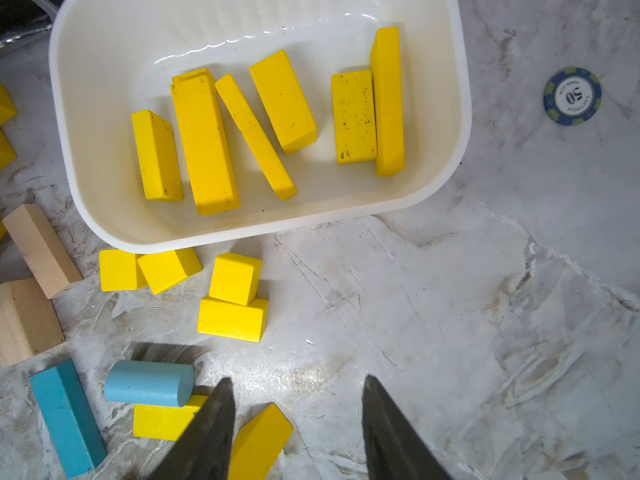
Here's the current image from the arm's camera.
Operator: For this image, determine the depth of the white tray at (x=62, y=124). Give it in inches. No need to be exact.
Robot: Approx. 6 inches
Operator: Does the poker chip at (x=572, y=95) fall at a range of less than 20 inches from the camera? (yes/no)
Robot: Yes
Operator: Which object lies further away from the lens, point (x=247, y=274) or point (x=597, y=254)?
Robot: Point (x=597, y=254)
Operator: Find the depth of point (x=158, y=39). Give it in inches. No need to be exact.
Robot: Approx. 8 inches
Operator: Farther one, point (x=103, y=172) or point (x=441, y=363)?
Robot: Point (x=441, y=363)
Operator: Less than 5 inches from the camera: is that where point (x=527, y=412) is? (yes/no)
Robot: No
